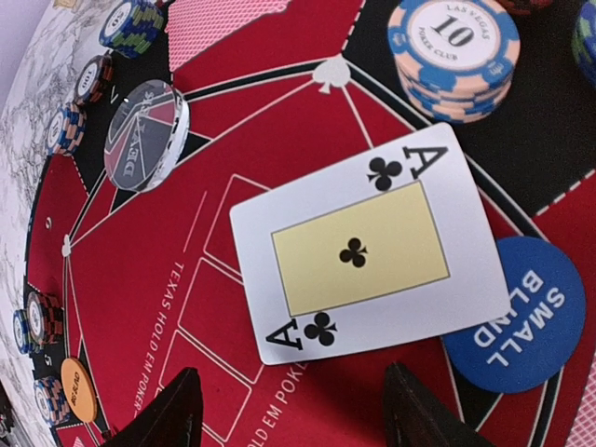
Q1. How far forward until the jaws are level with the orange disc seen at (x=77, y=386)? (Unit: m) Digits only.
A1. 0.041

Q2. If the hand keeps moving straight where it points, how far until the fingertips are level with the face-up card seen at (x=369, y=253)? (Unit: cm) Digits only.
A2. 2.4

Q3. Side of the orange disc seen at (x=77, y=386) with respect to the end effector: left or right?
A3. left

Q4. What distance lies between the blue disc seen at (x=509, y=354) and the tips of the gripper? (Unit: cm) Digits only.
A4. 6.8

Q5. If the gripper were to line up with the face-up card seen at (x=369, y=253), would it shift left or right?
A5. right

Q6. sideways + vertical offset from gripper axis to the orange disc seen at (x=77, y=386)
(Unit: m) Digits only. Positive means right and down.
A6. -0.148, 0.089

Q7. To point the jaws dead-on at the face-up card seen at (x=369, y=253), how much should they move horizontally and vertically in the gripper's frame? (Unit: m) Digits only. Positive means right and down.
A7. 0.024, -0.034

